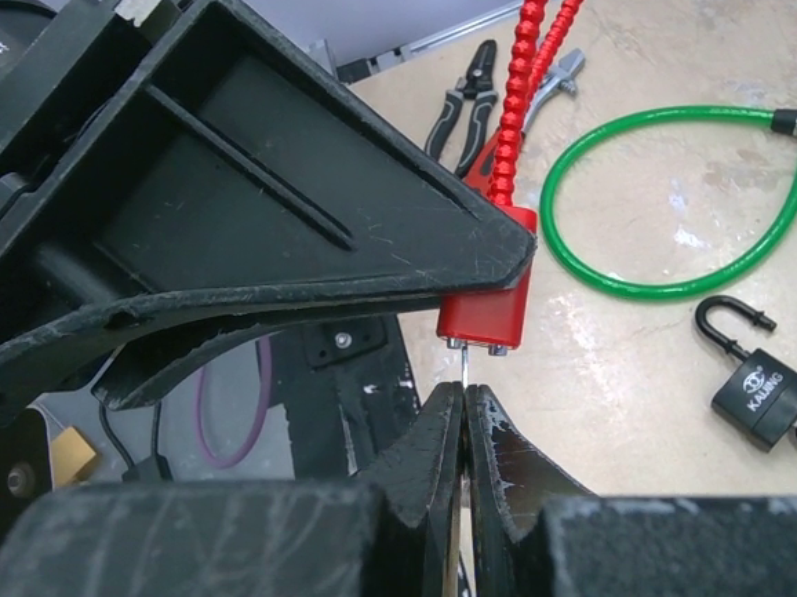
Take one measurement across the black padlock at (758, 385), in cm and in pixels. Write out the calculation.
Actual size ~ 5.5 cm
Edges: (720, 413), (787, 365)
Size in pixels = sqrt((787 - 720)**2 + (413 - 365)**2) = 82 px
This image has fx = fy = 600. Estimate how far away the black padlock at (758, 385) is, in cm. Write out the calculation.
Distance = focal length * actual size / size in pixels = 600 * 5.5 / 82 = 40.2 cm
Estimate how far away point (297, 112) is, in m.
0.123
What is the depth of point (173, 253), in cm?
12.2
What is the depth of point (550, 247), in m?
0.506
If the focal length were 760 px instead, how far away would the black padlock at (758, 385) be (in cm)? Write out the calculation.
Distance = focal length * actual size / size in pixels = 760 * 5.5 / 82 = 51.0 cm
